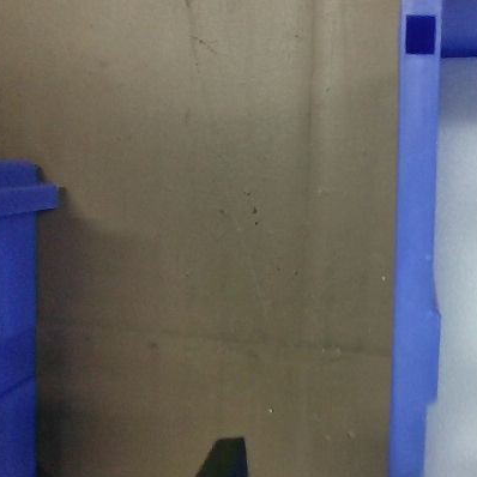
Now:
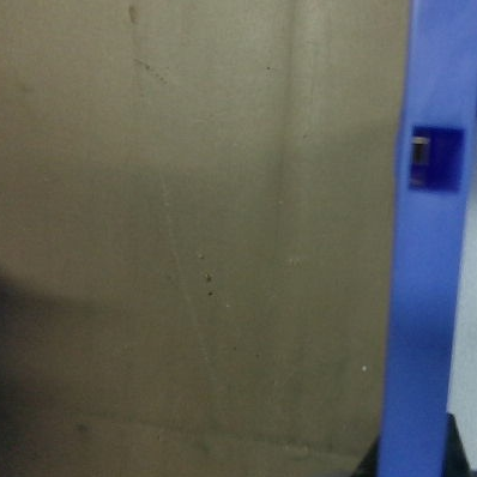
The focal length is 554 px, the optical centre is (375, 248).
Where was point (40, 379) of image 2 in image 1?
[117, 305]
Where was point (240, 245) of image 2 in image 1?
[279, 181]
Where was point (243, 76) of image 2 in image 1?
[277, 43]
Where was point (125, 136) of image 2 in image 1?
[183, 97]
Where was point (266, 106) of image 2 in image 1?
[296, 66]
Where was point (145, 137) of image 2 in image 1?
[200, 97]
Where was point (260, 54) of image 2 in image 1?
[290, 25]
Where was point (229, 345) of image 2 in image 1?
[272, 266]
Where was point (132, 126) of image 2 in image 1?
[189, 89]
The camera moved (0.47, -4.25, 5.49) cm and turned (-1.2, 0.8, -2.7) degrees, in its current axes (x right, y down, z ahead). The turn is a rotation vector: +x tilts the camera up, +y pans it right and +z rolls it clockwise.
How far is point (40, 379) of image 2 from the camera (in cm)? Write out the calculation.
Same point in image 1: (117, 305)
Lens distortion: small
Corrected for the turn = (117, 305) rotated by (1.2, -0.8, 2.7) degrees = (106, 281)
Disparity in y = 281 - 379 = -98 px
Pixels from centre = 281 - 248 = 33 px
Depth = (focal length * move down - pixels from centre * move ahead) / disparity = (554 * (-4.25) - 33 * 5.49) / (-98) = (-2354.5 - 181.17) / (-98) = -2535.67 / (-98) = 25.9 cm
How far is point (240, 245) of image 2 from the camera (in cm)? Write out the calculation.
Same point in image 1: (279, 181)
Lens distortion: small
Corrected for the turn = (279, 181) rotated by (1.2, -0.8, 2.7) degrees = (274, 164)
Disparity in y = 164 - 245 = -81 px
Pixels from centre = 164 - 248 = -84 px
Depth = (focal length * move down - pixels from centre * move ahead) / disparity = (554 * (-4.25) - (-84) * 5.49) / (-81) = (-2354.5 - (-461.16)) / (-81) = -1893.34 / (-81) = 23.4 cm
